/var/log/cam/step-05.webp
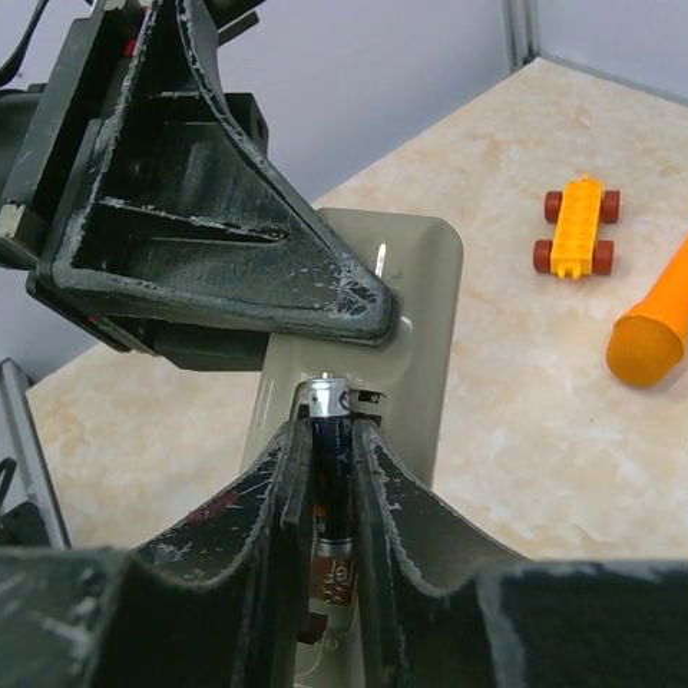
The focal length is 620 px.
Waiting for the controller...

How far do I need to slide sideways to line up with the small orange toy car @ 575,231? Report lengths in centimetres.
Right by 19.4 centimetres.
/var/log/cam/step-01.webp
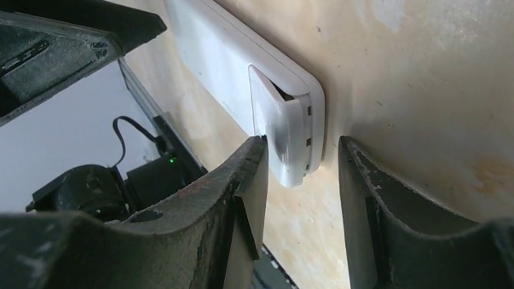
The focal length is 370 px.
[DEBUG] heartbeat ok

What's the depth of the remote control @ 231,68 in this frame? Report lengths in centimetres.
17.4 centimetres.
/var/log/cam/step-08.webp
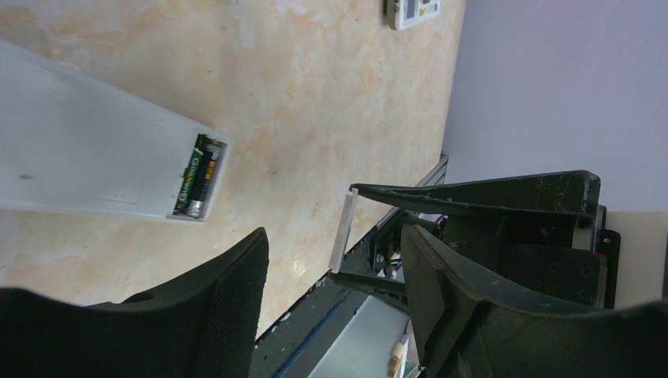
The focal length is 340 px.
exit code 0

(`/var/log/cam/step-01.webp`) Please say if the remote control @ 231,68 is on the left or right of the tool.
Left.
